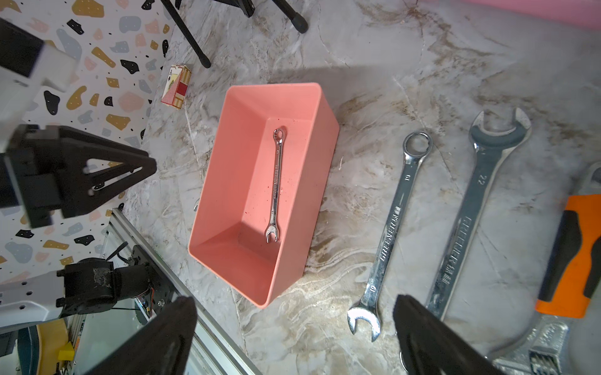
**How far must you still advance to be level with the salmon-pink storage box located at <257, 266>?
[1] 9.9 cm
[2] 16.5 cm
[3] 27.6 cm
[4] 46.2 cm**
2

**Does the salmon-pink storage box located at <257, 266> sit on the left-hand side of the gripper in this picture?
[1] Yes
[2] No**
1

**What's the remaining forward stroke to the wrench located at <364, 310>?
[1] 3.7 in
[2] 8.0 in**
1

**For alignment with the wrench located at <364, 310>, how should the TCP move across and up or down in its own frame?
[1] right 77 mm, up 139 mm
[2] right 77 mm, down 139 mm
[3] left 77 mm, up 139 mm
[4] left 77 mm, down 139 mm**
2

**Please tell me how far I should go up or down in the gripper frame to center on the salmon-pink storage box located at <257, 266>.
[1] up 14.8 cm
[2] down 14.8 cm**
2

